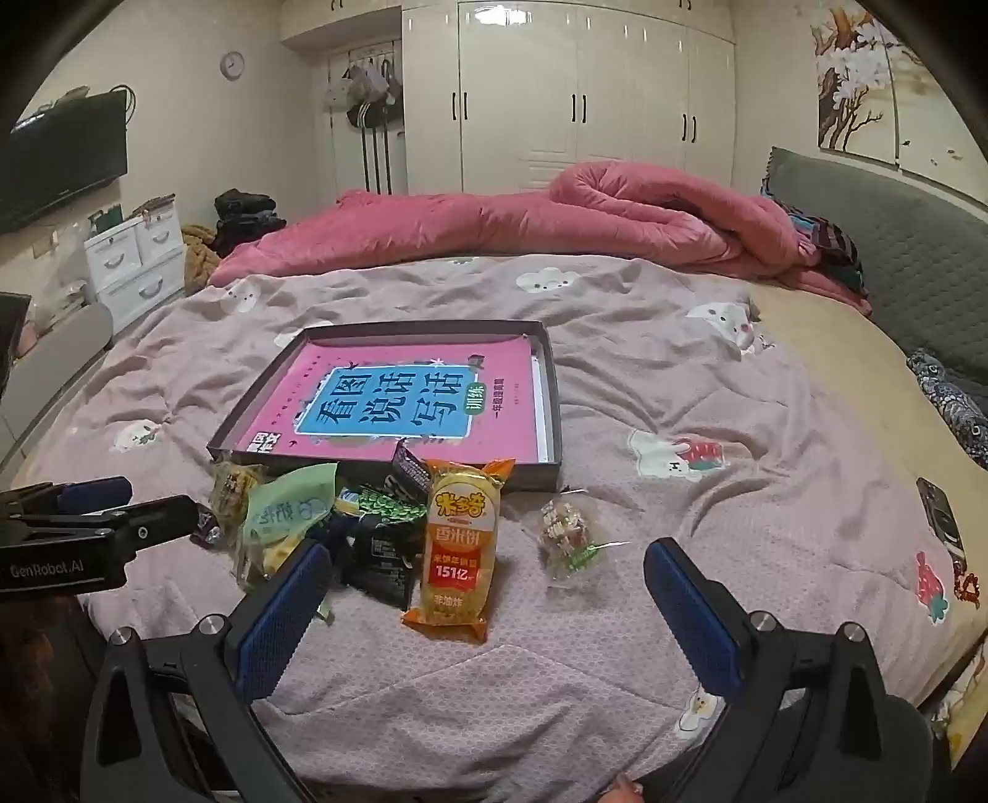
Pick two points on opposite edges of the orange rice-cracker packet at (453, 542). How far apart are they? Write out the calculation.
Actual size ≈ 3.7 cm
Edges: (425, 538), (495, 550)
Apparent size = sqrt((495 - 425)^2 + (550 - 538)^2) = 71 px
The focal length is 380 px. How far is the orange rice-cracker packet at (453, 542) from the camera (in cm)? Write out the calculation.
Depth = focal length * actual size / apparent size = 380 * 3.7 / 71 = 19.8 cm
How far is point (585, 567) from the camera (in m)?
0.218
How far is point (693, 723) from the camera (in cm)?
14.0
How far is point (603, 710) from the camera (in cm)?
15.2
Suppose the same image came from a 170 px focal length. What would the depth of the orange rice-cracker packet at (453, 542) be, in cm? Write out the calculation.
Depth = focal length * actual size / apparent size = 170 * 3.7 / 71 = 8.9 cm
